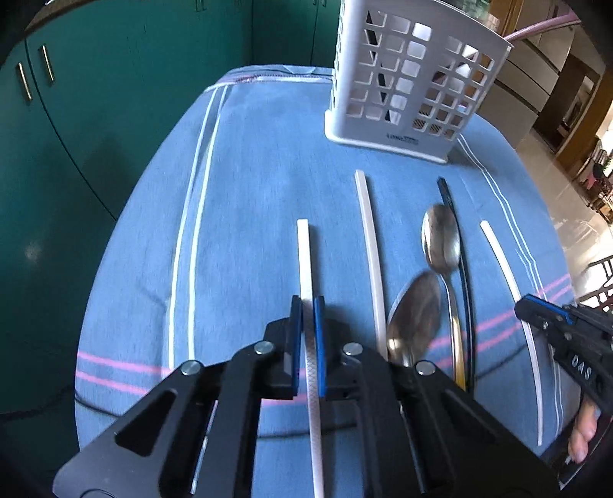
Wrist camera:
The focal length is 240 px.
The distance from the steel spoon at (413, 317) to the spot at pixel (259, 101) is 26.6 centimeters.
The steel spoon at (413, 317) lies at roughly 11.8 centimeters from the camera.
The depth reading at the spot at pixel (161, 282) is 12.7 centimeters.
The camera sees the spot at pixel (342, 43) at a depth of 12.8 centimeters.
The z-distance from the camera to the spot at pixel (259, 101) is 23.6 centimeters.
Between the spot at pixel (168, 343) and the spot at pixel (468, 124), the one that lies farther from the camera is the spot at pixel (468, 124).
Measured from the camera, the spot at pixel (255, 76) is 27.2 centimeters away.
